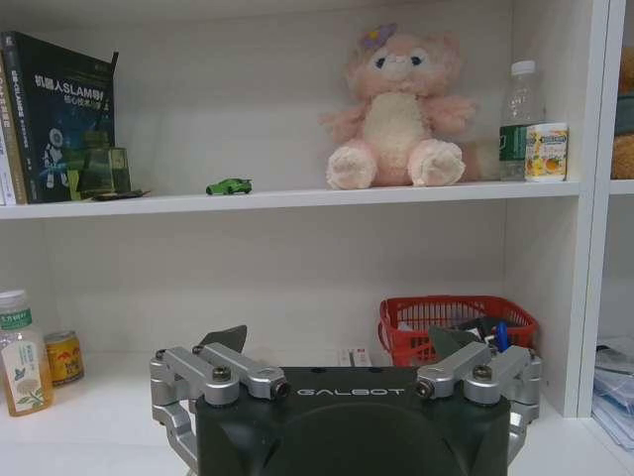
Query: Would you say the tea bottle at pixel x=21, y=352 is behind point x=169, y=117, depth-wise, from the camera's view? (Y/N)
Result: N.
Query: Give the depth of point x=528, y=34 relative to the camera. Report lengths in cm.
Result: About 63.8 cm from the camera.
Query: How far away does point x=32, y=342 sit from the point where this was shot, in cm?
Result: 63.7 cm, roughly.
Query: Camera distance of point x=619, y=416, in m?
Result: 0.543 m, roughly.
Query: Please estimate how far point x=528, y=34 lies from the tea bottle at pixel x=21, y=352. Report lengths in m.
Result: That's roughly 0.979 m.
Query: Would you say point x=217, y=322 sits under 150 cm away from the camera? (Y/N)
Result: Y.
